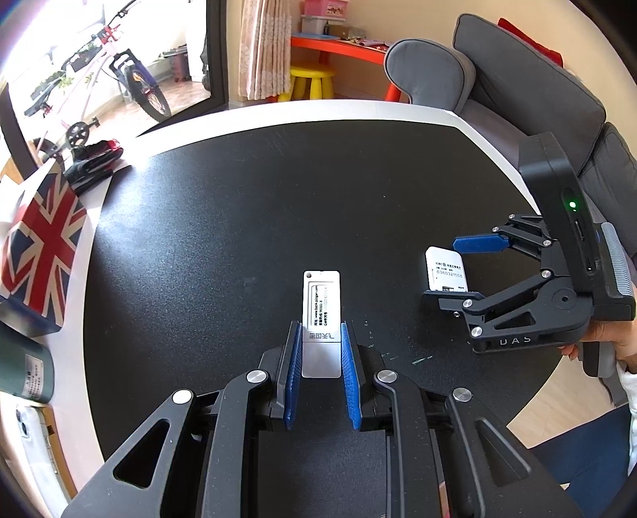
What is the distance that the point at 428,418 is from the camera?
2.47 inches

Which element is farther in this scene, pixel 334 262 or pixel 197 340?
pixel 334 262

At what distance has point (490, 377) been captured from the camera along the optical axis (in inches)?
6.34

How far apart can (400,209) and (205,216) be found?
0.641 feet

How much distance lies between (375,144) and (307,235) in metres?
0.192

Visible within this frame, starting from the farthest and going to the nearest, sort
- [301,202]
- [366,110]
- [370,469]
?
[366,110]
[301,202]
[370,469]

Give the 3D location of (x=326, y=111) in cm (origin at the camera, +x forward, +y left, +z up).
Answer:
(34.4, -0.8, 26.3)

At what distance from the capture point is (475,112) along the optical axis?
1.858 ft

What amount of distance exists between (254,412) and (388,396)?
4.3cm

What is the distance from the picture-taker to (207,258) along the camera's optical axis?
18.9cm

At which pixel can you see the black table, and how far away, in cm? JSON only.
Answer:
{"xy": [279, 207], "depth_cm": 22.4}

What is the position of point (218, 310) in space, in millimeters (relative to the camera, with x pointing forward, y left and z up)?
(169, 77, -30)

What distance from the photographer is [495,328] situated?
115 mm

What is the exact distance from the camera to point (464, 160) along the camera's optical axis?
327 mm

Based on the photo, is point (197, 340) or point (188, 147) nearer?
point (197, 340)

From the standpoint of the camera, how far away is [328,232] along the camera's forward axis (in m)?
0.215

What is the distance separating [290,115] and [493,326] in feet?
1.233

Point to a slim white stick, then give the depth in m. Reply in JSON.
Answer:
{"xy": [321, 315], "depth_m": 0.122}

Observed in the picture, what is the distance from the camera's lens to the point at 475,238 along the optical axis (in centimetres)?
19.5
